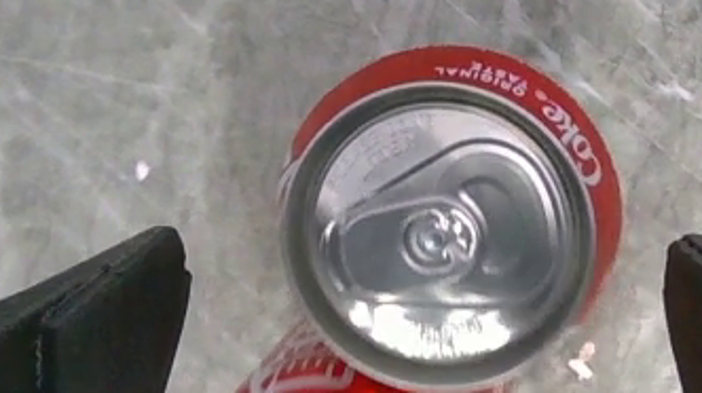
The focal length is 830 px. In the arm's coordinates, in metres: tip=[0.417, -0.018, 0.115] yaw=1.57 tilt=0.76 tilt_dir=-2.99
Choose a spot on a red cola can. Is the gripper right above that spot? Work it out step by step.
Red cola can: at (449, 193)
Going straight down, the gripper lands at: (440, 244)
Offset right in the image: about 0.003 m
Offset up in the image: about 0.011 m
Image right, in the arm's axes = (cos(yaw), sin(yaw)) = (cos(1.57), sin(1.57)) = (0.001, 1.000)
Image up, in the arm's axes = (-sin(yaw), cos(yaw)) = (-1.000, 0.001)
Move = offset right * image right + offset up * image up = 0.003 * (0.001, 1.000) + 0.011 * (-1.000, 0.001) = (-0.011, 0.003) m
Goal = tip + move = (0.417, -0.018) + (-0.011, 0.003) = (0.406, -0.015) m
Length of the move = sqrt((-0.011)^2 + 0.003^2) = 0.011 m
Lined up (within 0.02 m)? 0.011 < 0.02, so yes
